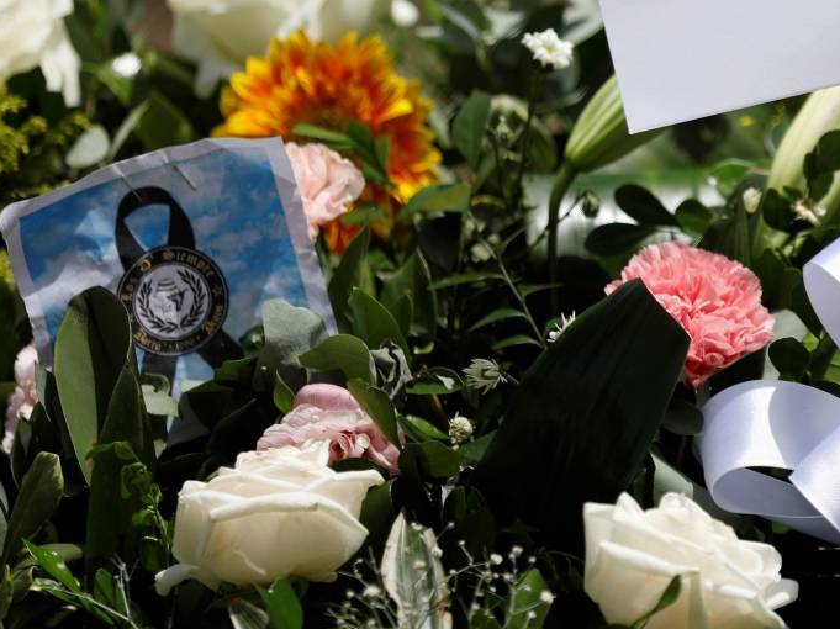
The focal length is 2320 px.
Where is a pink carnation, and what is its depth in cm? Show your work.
Pixel: (703, 304)
Opposite edges: (644, 248), (754, 350)
Size in pixels = √((754 - 644)² + (350 - 248)²) = 150 px
Real size ≈ 5.1 cm
Depth = focal length × real size / size in pixels = 2320 × 5.1 / 150 = 78.9 cm
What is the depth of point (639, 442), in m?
0.750
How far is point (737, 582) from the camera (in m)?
0.688
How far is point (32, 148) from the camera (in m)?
0.910
